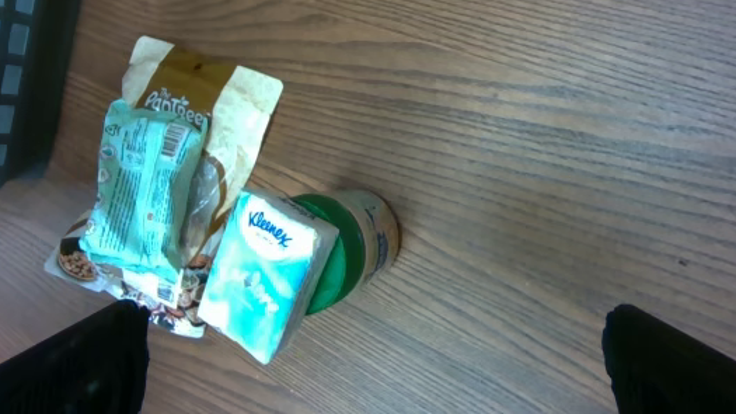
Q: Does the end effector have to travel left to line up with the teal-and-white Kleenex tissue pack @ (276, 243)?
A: Yep
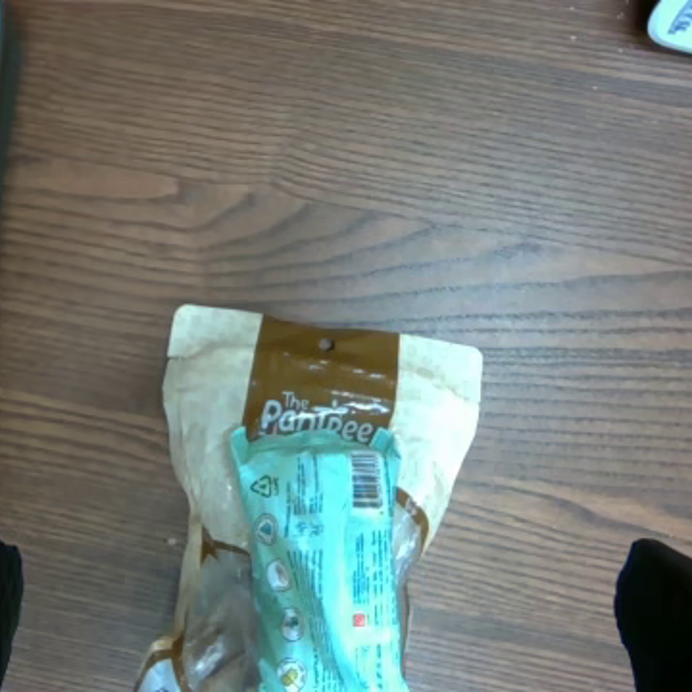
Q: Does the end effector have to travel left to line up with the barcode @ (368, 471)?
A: Nope
